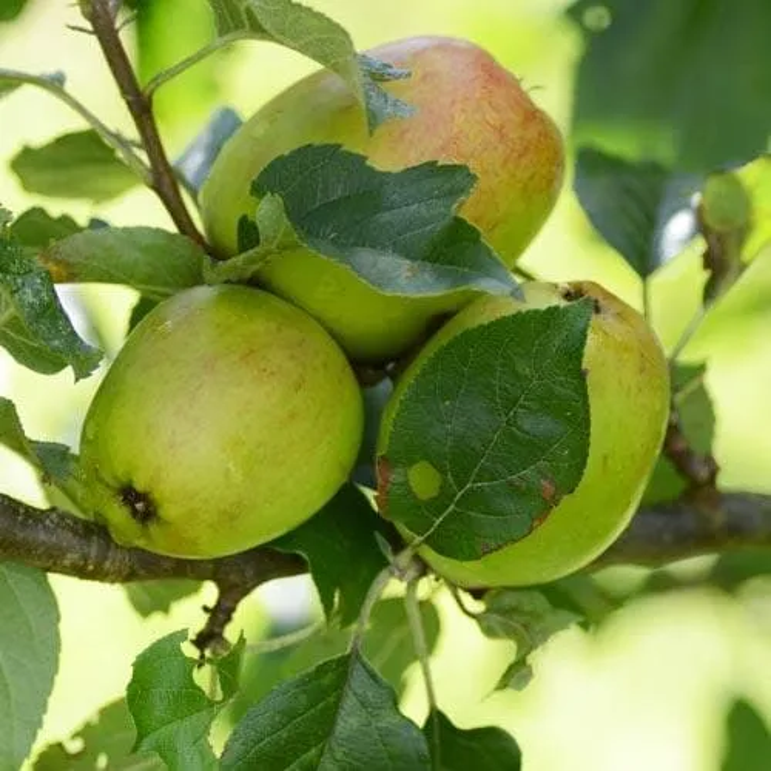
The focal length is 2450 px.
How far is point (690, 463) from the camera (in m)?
0.672
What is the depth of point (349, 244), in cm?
53.1
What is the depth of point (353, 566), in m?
0.588
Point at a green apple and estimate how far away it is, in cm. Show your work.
Pixel: (432, 133)
Edges: (219, 253), (537, 108)
Size in pixels = sqrt((537 - 219)**2 + (253 - 108)**2) = 349 px
Real size ~ 8.1 cm
Depth = focal length * real size / size in pixels = 2450 * 8.1 / 349 = 56.9 cm
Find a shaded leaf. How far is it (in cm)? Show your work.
Pixel: (381, 222)
Edges: (258, 176), (514, 281)
Size in pixels = sqrt((514 - 258)**2 + (281 - 176)**2) = 277 px
Real size ~ 6.0 cm
Depth = focal length * real size / size in pixels = 2450 * 6.0 / 277 = 53.1 cm
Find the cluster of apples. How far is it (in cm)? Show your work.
Pixel: (293, 338)
Edges: (90, 505), (562, 176)
Size in pixels = sqrt((562 - 90)**2 + (505 - 176)**2) = 575 px
Real size ~ 13.1 cm
Depth = focal length * real size / size in pixels = 2450 * 13.1 / 575 = 55.8 cm
